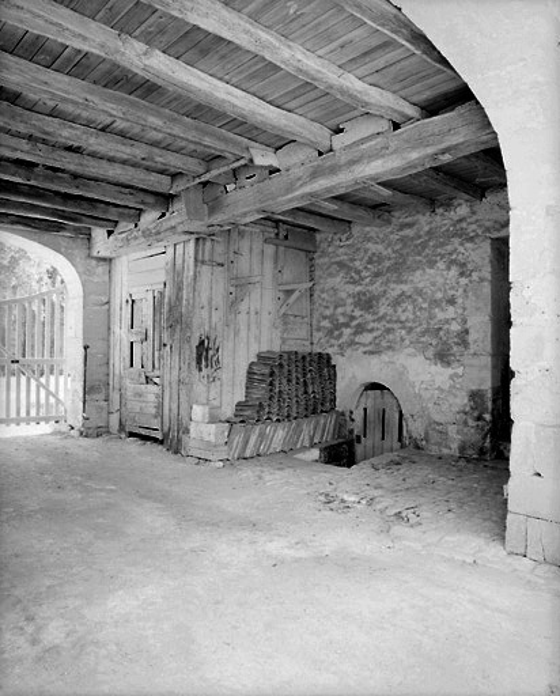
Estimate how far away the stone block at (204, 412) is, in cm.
587.5
